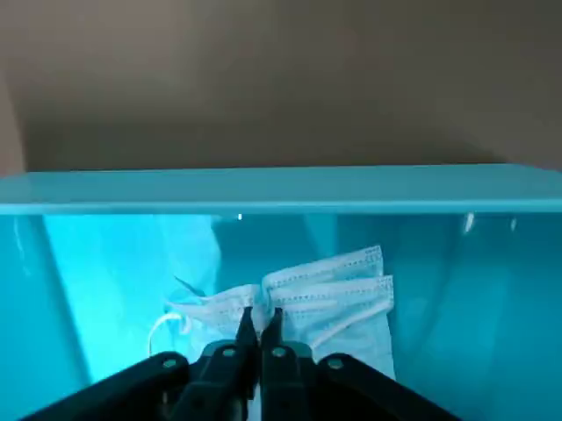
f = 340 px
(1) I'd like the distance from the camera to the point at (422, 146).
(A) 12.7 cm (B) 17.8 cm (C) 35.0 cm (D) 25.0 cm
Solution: (B) 17.8 cm
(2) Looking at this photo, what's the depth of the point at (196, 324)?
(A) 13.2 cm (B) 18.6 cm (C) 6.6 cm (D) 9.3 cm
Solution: (B) 18.6 cm
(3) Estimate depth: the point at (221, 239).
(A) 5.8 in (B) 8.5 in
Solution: (B) 8.5 in
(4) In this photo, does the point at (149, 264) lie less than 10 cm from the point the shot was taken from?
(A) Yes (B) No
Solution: (B) No
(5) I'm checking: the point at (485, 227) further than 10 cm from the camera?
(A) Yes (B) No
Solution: (A) Yes
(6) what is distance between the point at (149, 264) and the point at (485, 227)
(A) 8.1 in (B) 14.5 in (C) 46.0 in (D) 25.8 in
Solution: (A) 8.1 in
